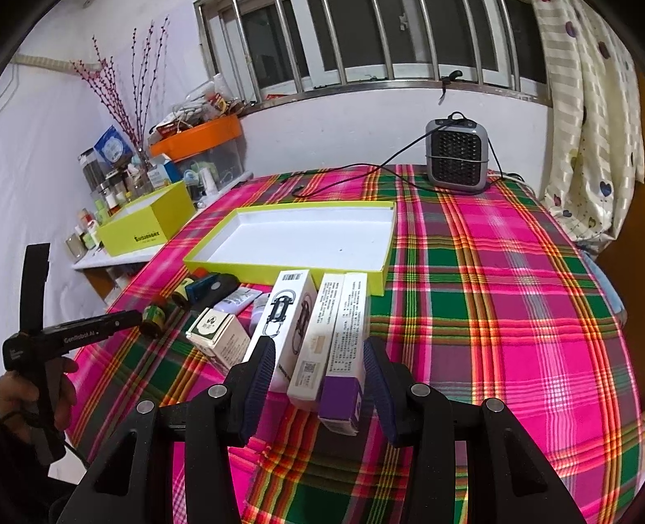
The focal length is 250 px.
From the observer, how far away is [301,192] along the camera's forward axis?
1.733ft

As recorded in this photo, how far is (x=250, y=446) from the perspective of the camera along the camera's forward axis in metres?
0.150

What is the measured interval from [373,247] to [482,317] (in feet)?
0.525

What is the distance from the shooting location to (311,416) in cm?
16.7

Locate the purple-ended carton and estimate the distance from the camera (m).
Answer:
(344,363), 0.162 m

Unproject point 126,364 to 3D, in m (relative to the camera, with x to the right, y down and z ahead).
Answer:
(-0.253, 0.127, 0.233)

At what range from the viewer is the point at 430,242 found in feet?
1.008

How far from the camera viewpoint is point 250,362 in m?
0.092

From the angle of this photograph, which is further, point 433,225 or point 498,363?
point 433,225

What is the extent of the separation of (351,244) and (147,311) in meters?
0.280

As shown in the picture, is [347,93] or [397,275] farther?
[347,93]

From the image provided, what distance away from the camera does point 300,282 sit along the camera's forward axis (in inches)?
9.00

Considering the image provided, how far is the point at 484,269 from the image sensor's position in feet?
0.818

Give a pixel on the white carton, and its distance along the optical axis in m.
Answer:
[320, 347], 0.180 m

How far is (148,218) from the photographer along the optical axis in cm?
45.6

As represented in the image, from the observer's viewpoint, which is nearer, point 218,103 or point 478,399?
point 478,399

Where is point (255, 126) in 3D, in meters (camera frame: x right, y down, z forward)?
(-0.225, -0.462, 0.750)

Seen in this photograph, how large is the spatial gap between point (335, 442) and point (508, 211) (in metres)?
0.421

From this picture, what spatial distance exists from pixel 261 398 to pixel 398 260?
24.2 centimetres
